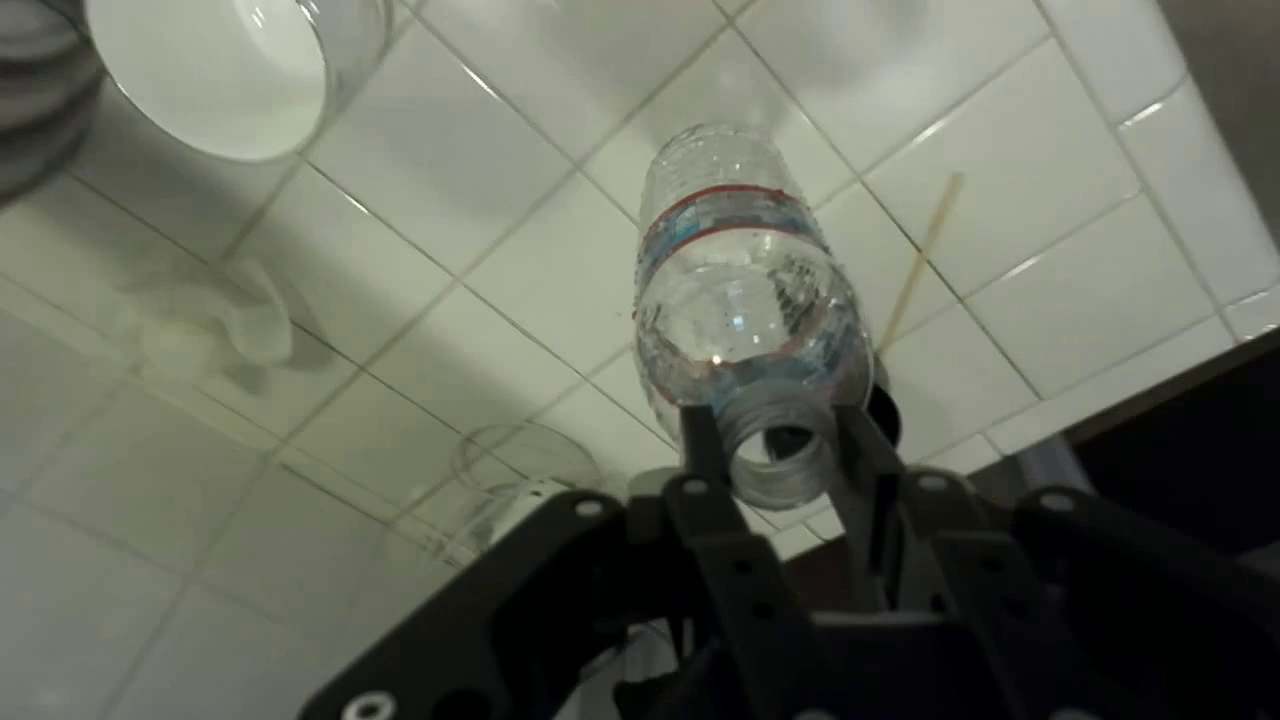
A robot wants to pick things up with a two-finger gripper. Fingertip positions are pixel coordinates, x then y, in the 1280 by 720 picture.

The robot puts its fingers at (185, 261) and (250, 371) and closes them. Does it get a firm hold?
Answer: Yes

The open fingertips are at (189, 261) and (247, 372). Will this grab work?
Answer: Yes

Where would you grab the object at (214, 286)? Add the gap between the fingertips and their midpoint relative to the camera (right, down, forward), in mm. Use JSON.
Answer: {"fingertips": [[196, 262], [245, 373]], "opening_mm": 90, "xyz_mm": [-279, -30, 484]}

